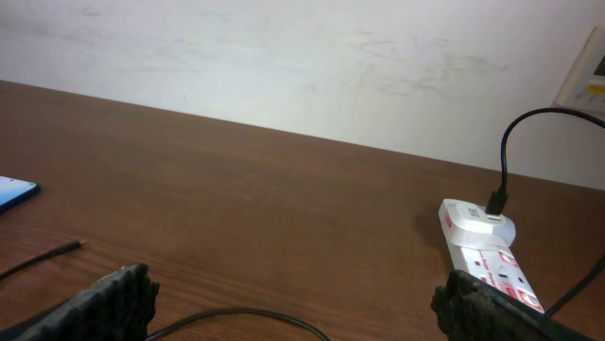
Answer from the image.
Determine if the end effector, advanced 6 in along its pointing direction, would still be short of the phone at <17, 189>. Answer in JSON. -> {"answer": true}
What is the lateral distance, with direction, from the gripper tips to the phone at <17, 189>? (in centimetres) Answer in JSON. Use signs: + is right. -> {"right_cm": -34.6}
